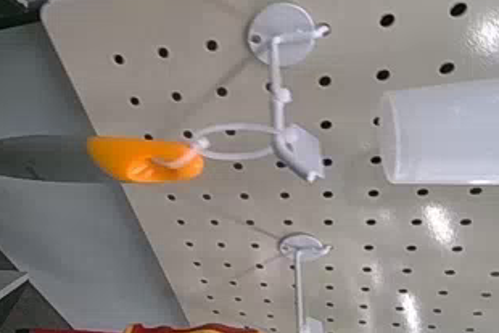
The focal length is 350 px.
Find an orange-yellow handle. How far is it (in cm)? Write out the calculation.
Pixel: (124, 155)
Edges: (143, 183), (146, 141)
Size in the image = sqrt((146 - 143)^2 + (183 - 141)^2) = 42 px
Real size: about 1.6 cm
Depth = focal length * real size / size in the image = 350 * 1.6 / 42 = 13.3 cm
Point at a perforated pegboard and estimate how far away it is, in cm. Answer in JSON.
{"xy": [430, 10], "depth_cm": 15.9}
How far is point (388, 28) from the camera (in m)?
0.167
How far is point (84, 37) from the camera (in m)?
0.203
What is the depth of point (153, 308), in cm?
47.6
